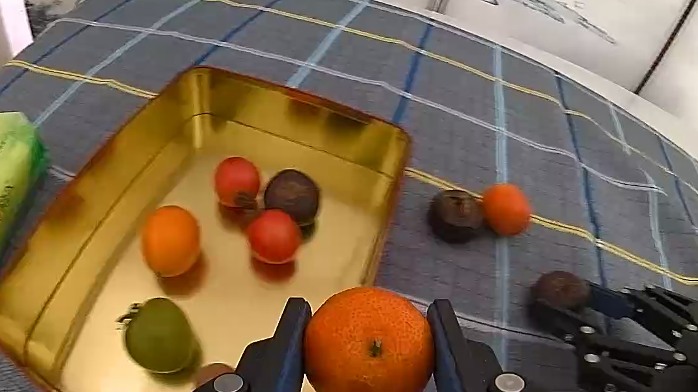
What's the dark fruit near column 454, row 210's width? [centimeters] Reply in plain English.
roughly 3.9 cm
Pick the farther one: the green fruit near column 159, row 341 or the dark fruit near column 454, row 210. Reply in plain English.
That would be the dark fruit.
